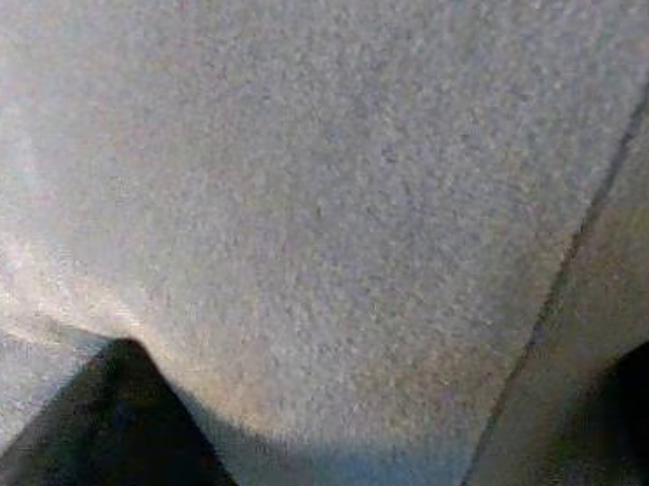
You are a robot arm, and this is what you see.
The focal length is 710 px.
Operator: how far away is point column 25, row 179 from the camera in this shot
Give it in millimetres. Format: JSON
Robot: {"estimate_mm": 81}
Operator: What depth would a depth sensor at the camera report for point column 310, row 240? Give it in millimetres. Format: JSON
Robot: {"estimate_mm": 62}
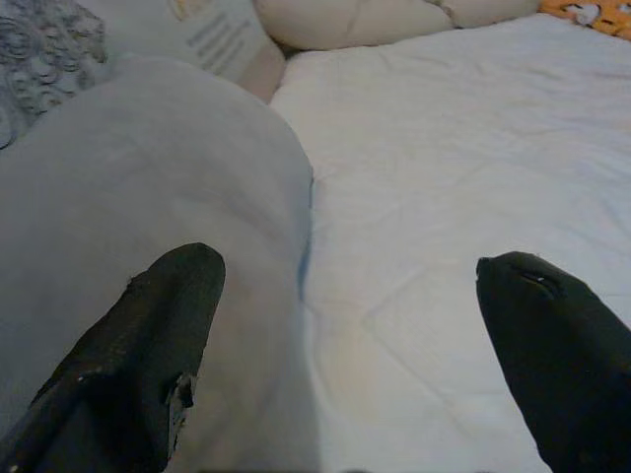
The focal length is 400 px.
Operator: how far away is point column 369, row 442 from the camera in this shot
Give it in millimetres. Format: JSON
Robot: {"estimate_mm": 282}
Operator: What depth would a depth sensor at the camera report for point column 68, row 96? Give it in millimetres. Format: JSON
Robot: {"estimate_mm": 392}
